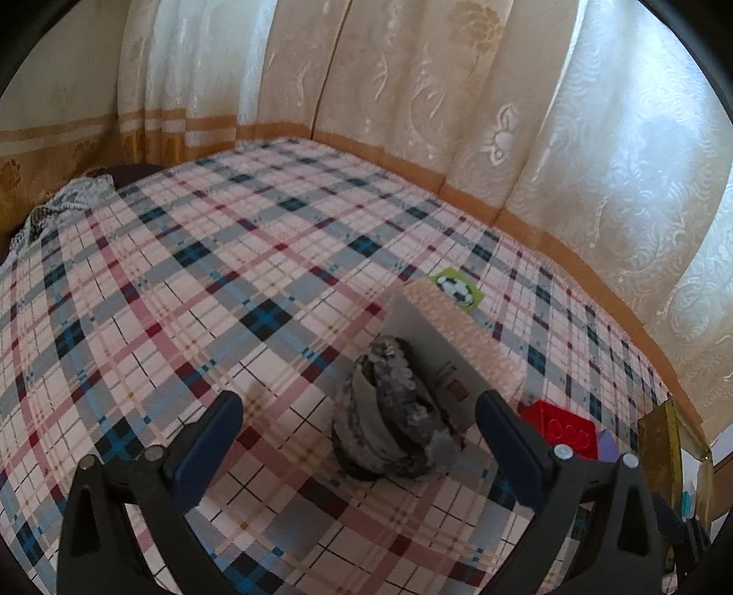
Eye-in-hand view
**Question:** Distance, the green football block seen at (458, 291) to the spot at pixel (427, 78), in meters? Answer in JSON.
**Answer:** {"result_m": 0.293}

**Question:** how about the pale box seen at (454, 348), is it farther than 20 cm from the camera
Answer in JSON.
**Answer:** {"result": false}

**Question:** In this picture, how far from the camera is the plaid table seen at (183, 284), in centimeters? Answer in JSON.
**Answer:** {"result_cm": 15.4}

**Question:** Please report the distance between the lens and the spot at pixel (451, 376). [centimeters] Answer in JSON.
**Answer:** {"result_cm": 12.8}

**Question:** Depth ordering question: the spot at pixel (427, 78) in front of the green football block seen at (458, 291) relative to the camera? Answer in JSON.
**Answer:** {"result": false}

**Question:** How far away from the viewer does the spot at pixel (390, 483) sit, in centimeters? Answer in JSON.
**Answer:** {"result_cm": 11.0}

